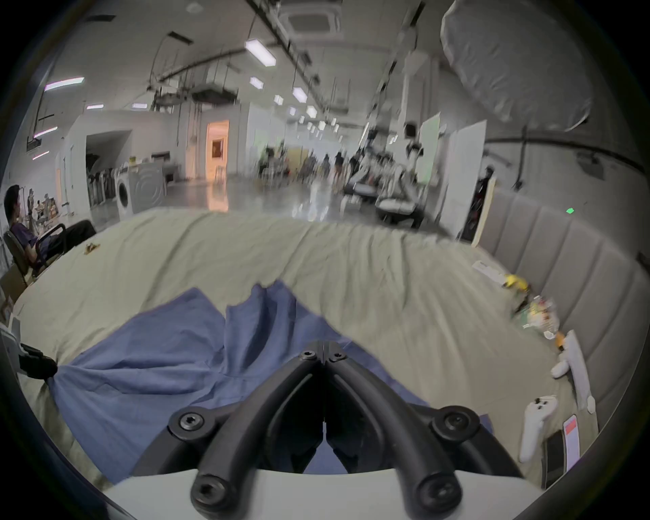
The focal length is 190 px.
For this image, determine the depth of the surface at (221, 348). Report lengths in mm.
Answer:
234
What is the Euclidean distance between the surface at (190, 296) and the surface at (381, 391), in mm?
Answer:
378
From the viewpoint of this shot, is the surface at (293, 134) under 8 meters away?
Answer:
Yes.
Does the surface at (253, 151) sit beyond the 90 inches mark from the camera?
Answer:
Yes.
